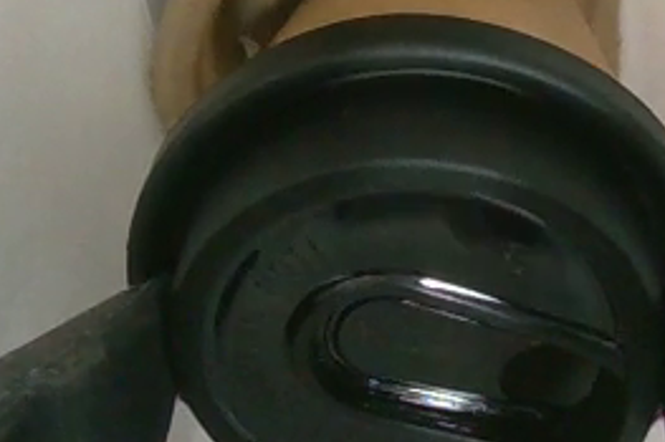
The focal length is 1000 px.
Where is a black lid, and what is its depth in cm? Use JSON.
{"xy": [415, 228], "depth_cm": 12.7}
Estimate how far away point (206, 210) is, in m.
0.133
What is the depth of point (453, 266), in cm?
13.0
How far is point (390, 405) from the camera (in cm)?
14.4
